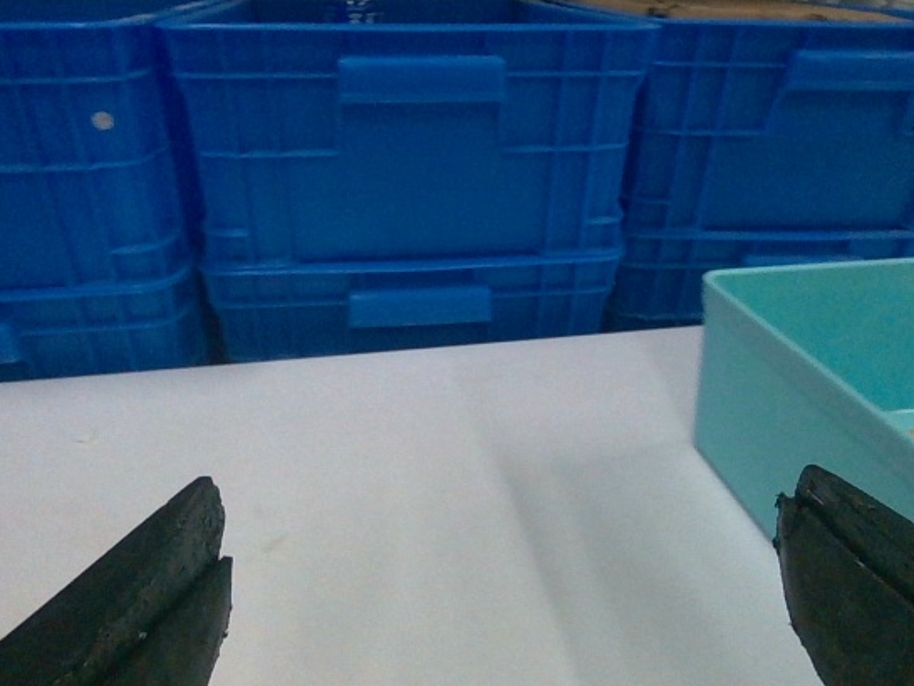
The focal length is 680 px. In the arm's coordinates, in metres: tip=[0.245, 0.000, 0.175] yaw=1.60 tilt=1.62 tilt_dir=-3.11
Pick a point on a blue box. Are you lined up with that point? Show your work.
Blue box: pixel (770, 369)
Where the gripper would land if lowered straight down: below the picture
Gap right in the picture ~ 0.133 m
Gap up in the picture ~ 0.182 m
Picture right, in the arm's axes = (cos(yaw), sin(yaw)) = (cos(1.60), sin(1.60)) = (-0.029, 1.000)
Picture up, in the arm's axes = (-sin(yaw), cos(yaw)) = (-1.000, -0.029)
Move = gap right * picture right + gap up * picture up = 0.133 * (-0.029, 1.000) + 0.182 * (-1.000, -0.029) = (-0.186, 0.128) m
New position = tip + move = (0.245, 0.000) + (-0.186, 0.128) = (0.059, 0.128) m
Length of the move = sqrt((-0.186)**2 + 0.128**2) = 0.226 m
Lined up (within 0.02 m)? 0.226 >= 0.02, so no
